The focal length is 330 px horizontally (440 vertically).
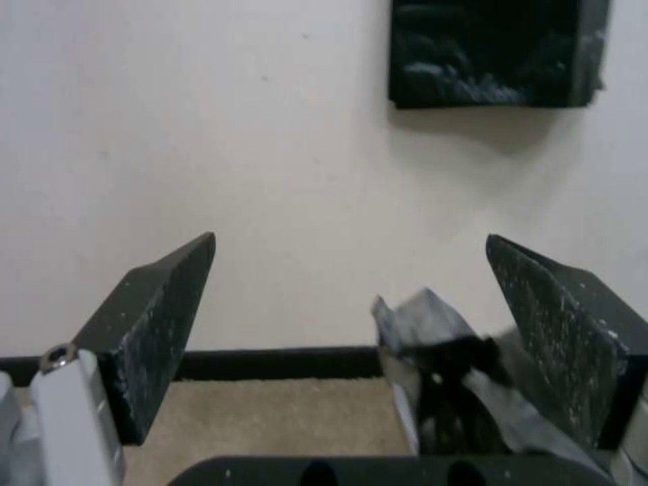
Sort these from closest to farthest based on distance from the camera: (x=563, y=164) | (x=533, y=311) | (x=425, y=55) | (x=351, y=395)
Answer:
(x=533, y=311) → (x=425, y=55) → (x=563, y=164) → (x=351, y=395)

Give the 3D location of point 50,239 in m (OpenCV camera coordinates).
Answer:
(-0.455, -0.009, 0.547)

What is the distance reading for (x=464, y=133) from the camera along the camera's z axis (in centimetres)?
48.4

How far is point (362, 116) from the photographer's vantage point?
47.5cm

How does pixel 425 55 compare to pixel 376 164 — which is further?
pixel 376 164

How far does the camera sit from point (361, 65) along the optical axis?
44.9 cm

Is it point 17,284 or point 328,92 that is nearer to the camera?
point 328,92

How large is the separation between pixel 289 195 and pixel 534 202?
392mm

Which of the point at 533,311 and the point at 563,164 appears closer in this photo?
the point at 533,311

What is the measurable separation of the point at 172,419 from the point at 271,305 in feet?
0.793

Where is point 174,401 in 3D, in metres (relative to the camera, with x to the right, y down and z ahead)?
(-0.284, 0.223, 0.628)

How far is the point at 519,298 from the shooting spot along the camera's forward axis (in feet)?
0.360

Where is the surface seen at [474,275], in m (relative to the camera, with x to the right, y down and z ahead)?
(0.265, 0.039, 0.575)

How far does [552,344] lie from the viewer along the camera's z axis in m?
0.094

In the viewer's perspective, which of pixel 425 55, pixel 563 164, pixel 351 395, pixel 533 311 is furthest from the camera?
pixel 351 395

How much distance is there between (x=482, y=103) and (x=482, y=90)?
0.040 feet

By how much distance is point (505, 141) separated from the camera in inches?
19.23

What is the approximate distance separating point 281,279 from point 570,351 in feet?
1.676

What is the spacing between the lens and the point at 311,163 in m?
0.500

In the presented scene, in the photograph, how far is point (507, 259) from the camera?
4.58 inches

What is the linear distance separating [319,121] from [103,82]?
30.4 cm

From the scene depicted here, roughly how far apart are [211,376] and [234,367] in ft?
0.168

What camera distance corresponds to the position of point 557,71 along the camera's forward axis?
0.397 m
